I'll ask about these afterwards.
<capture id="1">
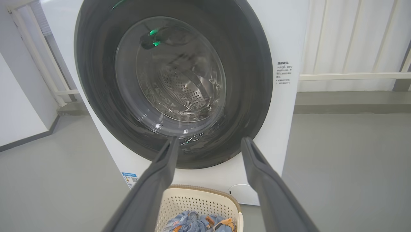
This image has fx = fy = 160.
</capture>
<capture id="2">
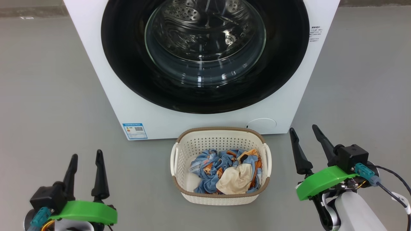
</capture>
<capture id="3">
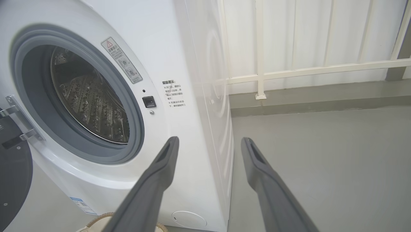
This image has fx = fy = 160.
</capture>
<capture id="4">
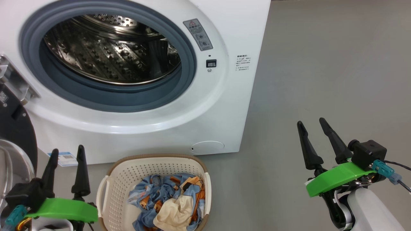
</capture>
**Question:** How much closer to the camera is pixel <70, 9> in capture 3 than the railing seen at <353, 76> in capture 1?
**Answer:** 28.5 inches

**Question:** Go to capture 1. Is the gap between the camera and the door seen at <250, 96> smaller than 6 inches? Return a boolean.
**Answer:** false

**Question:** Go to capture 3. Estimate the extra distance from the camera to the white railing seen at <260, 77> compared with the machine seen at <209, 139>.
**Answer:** about 25.1 inches

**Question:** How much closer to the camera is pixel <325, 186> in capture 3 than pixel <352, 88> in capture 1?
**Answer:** 20.3 inches

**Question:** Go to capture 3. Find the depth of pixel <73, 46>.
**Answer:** about 10.2 inches

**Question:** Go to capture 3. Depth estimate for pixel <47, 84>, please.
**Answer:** about 15.5 inches

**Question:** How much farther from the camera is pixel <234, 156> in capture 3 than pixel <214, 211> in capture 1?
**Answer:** 8.9 inches

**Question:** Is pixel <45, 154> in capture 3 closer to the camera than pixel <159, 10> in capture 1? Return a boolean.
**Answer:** false

